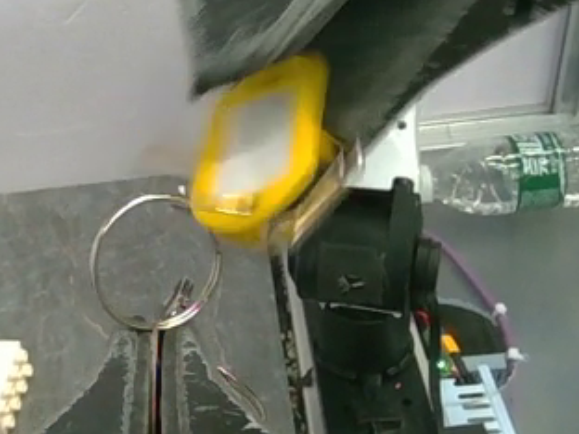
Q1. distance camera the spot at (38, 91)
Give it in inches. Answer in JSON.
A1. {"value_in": 29.7}

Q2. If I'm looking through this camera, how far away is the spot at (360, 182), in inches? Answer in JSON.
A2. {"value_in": 19.2}

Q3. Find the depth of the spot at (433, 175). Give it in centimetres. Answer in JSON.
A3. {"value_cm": 69.7}

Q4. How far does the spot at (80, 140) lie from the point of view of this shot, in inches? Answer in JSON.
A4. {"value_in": 31.2}

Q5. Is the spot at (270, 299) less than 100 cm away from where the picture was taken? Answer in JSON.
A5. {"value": true}

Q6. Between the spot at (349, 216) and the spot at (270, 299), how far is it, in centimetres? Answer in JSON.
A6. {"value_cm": 17.8}

